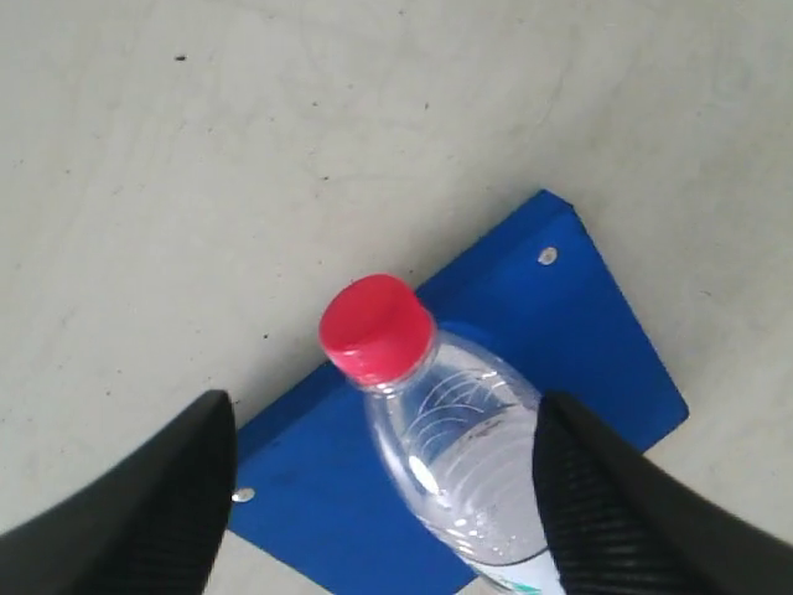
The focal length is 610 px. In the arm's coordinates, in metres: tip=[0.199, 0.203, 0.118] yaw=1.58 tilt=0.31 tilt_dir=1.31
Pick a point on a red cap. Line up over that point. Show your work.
Red cap: at (374, 325)
Spot straight below the gripper: (292, 219)
Offset right in the picture ≈ 0.013 m
Offset up in the picture ≈ -0.009 m
Picture right, in the arm's axes = (cos(yaw), sin(yaw)) = (cos(1.58), sin(1.58)) = (-0.009, 1.000)
Picture up, in the arm's axes = (-sin(yaw), cos(yaw)) = (-1.000, -0.009)
Move = offset right × picture right + offset up × picture up = 0.013 × (-0.009, 1.000) + (-0.009) × (-1.000, -0.009) = (0.009, 0.013) m
New position = tip + move = (0.199, 0.203) + (0.009, 0.013) = (0.208, 0.216) m
Distance to move = √(0.009² + 0.013²) = 0.016 m
Lined up before moving (within 0.02 m)? 0.016 < 0.02, so yes
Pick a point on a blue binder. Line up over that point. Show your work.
Blue binder: at (558, 336)
Spot straight below the gripper: (292, 219)
Offset right in the picture ≈ 0.106 m
Offset up in the picture ≈ -0.051 m
Picture right, in the arm's axes = (cos(yaw), sin(yaw)) = (cos(1.58), sin(1.58)) = (-0.009, 1.000)
Picture up, in the arm's axes = (-sin(yaw), cos(yaw)) = (-1.000, -0.009)
Move = offset right × picture right + offset up × picture up = 0.106 × (-0.009, 1.000) + (-0.051) × (-1.000, -0.009) = (0.050, 0.106) m
New position = tip + move = (0.199, 0.203) + (0.050, 0.106) = (0.249, 0.309) m
Distance to move = √(0.050² + 0.106²) = 0.117 m
Lined up before moving (within 0.02 m)? 0.117 ≥ 0.02, so no
